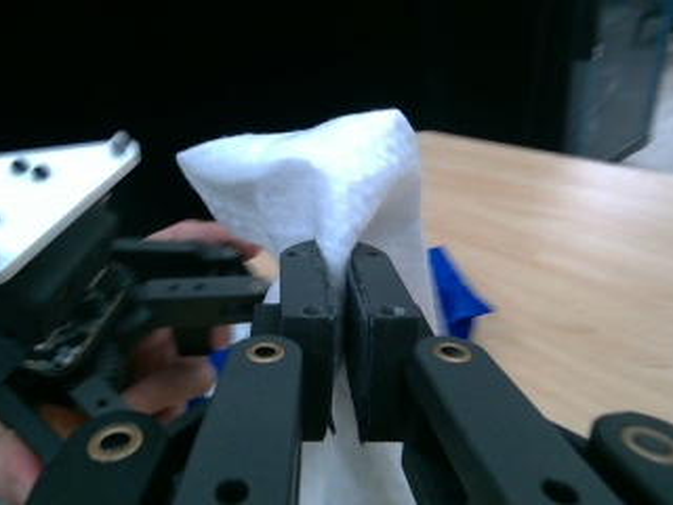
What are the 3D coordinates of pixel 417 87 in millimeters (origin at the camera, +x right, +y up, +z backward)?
(243, 506, -1426)

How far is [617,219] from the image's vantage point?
0.419 meters

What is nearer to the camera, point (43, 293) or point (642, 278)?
point (43, 293)

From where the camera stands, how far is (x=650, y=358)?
0.953 ft

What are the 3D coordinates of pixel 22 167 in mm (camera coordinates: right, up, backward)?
(-88, 24, -119)

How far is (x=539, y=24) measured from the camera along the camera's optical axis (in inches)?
47.94

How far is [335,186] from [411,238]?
0.044 metres

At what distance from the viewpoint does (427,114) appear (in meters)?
1.456

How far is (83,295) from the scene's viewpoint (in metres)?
0.144

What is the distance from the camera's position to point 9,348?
0.436 ft

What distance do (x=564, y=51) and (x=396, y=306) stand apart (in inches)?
56.60

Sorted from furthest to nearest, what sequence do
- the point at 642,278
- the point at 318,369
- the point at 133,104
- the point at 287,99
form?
the point at 287,99
the point at 133,104
the point at 642,278
the point at 318,369

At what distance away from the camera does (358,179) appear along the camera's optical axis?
111 mm

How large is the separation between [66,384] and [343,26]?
4.004 feet

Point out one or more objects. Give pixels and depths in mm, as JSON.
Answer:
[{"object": "blue snack packet", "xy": [453, 287], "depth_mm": 324}, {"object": "white paper tissue", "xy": [327, 190], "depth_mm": 110}]

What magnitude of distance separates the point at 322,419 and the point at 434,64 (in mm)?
1445

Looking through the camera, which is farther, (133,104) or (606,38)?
(606,38)

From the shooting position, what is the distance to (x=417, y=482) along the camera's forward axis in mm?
74
